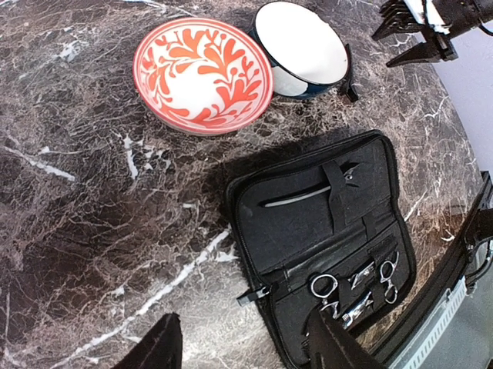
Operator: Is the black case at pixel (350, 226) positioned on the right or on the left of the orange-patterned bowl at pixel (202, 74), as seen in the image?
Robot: right
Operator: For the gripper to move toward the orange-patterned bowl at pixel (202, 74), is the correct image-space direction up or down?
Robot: up
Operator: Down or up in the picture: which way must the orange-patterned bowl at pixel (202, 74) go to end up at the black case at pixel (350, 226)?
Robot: down
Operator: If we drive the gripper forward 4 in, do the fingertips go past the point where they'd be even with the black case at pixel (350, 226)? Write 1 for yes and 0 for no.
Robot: 0
